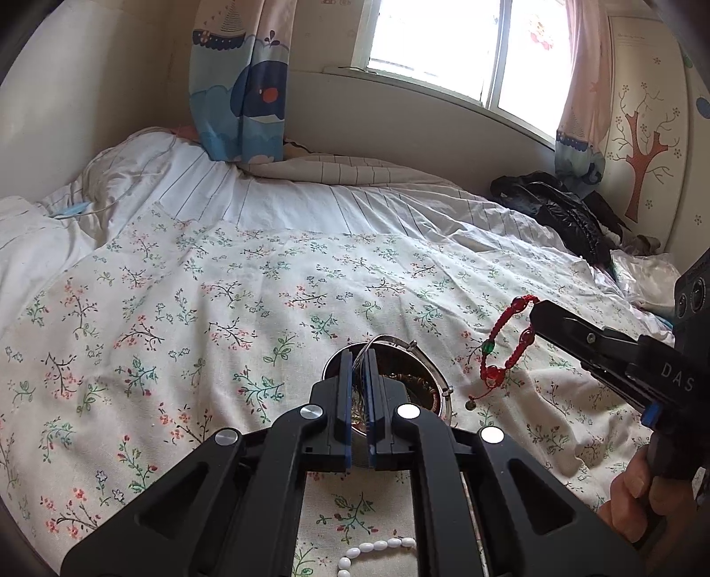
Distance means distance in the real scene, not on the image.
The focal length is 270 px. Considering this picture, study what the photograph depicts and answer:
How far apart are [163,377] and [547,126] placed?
1837 mm

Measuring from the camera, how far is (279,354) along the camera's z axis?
0.842 ft

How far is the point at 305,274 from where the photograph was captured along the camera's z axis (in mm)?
390

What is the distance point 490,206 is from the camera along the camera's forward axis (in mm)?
783

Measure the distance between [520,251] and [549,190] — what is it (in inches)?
17.95

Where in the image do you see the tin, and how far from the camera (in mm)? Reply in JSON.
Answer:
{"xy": [437, 386], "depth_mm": 214}

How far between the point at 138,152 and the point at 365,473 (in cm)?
78.4

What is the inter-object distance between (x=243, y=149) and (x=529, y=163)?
1279 mm

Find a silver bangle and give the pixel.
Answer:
(391, 341)

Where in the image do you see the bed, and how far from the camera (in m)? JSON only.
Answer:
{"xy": [178, 311], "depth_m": 0.273}

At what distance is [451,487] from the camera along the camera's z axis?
0.158ft

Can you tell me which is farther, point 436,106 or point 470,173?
point 470,173

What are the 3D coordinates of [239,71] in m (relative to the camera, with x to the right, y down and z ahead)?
(-0.343, -0.661, 0.579)

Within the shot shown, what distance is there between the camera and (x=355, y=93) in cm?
84.8

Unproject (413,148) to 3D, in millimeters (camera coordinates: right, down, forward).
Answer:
(244, -566, 977)

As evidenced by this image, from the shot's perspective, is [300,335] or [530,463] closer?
[530,463]

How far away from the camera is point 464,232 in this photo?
0.652 m

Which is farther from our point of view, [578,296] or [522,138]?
[522,138]

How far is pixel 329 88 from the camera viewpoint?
0.826m

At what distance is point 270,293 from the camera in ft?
1.080
